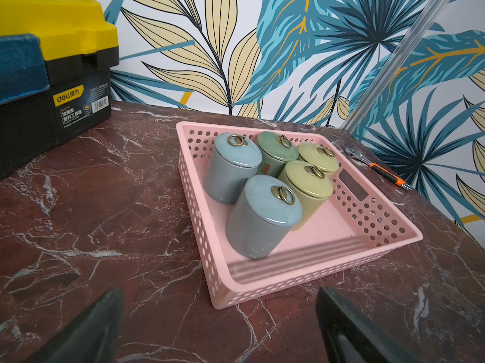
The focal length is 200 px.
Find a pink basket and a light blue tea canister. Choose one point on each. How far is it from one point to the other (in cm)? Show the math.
Pink basket: at (358, 227), depth ≈ 38.8 cm
Light blue tea canister: at (267, 212), depth ≈ 24.1 cm
Difference across the image ≈ 21.3 cm
Depth difference = 38.8 - 24.1 = 14.7 cm
Straight-line distance = √(difference across the image² + depth difference²) = √(21.3² + 14.7²) = 25.9 cm
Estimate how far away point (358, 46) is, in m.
0.634
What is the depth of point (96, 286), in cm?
21.9
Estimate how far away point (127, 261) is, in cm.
24.5
